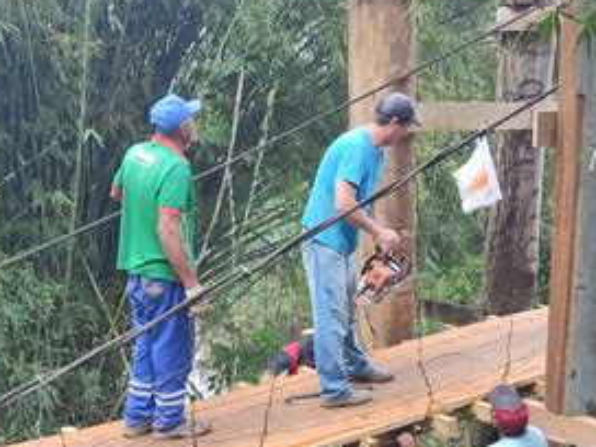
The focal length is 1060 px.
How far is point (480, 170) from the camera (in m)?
3.93
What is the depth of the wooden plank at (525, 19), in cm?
550.0
